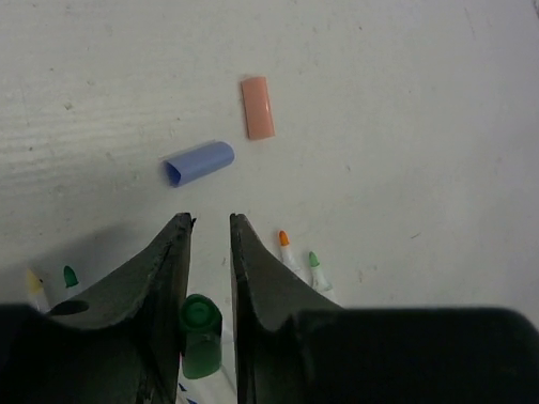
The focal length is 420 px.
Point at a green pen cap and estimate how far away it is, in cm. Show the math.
Position in the image: (200, 314)
Opposite edges: (200, 295), (200, 377)
Apparent span = 377 - 295 = 82 px
True span ~ 2.3 cm
Distance = focal length * true span / apparent span = 420 * 2.3 / 82 = 11.8 cm
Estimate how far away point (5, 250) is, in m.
0.14
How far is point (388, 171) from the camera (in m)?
0.28
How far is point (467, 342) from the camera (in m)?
0.03
